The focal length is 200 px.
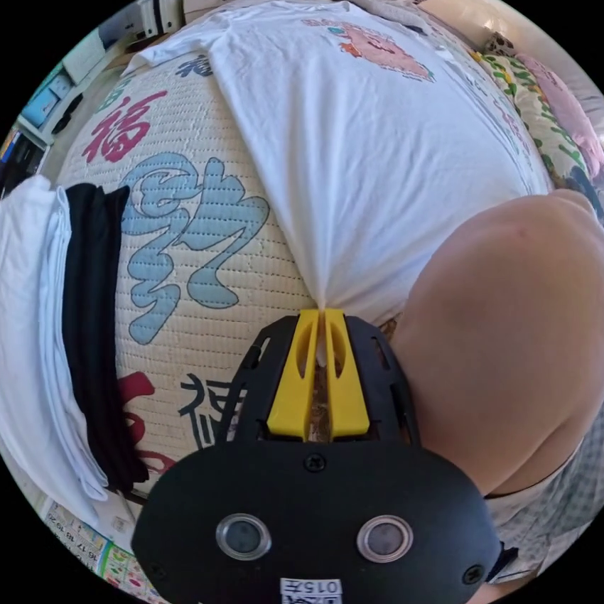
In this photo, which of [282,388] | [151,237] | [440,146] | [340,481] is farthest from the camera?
[440,146]

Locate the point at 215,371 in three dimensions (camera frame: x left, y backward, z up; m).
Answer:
(0.076, -0.160, -0.060)

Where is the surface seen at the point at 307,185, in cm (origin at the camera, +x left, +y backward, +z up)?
(-0.3, -15.9, 10.2)

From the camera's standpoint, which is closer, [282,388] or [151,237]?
[282,388]

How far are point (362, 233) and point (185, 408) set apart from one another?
0.768ft

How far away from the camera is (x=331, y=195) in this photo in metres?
0.162

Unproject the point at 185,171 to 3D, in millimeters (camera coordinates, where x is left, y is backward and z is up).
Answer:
(111, -146, 120)

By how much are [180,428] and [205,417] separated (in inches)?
1.39

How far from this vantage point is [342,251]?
0.569 ft

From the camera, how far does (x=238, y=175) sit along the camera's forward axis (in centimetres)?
15.4

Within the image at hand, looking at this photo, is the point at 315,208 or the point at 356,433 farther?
the point at 315,208

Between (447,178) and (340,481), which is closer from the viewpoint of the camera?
(340,481)

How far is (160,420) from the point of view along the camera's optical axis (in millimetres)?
151

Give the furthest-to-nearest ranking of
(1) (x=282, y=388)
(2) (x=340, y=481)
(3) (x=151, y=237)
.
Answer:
(3) (x=151, y=237)
(1) (x=282, y=388)
(2) (x=340, y=481)

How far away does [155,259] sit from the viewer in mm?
147

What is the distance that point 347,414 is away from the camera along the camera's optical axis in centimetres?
6.2

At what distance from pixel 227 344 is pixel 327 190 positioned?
0.525 feet

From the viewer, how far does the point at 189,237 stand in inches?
5.97

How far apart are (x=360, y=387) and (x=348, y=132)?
230 millimetres

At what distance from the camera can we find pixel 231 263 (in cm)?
15.8

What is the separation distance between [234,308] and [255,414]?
0.360 ft

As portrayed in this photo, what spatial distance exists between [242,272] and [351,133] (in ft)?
0.591

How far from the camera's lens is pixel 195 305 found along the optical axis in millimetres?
155
